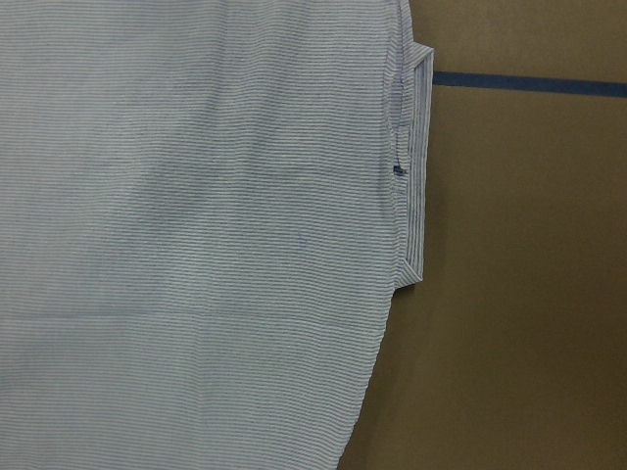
Q1. Range to the spot at pixel [469, 97]?
A1. about 0.319 m

Q2. What distance is the spot at pixel [359, 406] from the camera at?
A2. about 0.314 m

Q3. What's the camera's distance to the spot at pixel [168, 256]?
A3. about 0.330 m

Q4. Distance from camera to the spot at pixel [473, 94]: does it exceed 0.1 m? (Y/N)
A4. Y

Q5. Depth of the spot at pixel [98, 47] from the viewer?
A5. about 0.343 m

Q6. How much distance separates the camera from the spot at pixel [160, 110]?
A6. about 0.334 m

Q7. The spot at pixel [359, 406] and the spot at pixel [98, 47]: distance?
A7. about 0.327 m

Q8. In this image, is the spot at pixel [16, 14] over 0.1 m away from the camera? (Y/N)
A8. Y

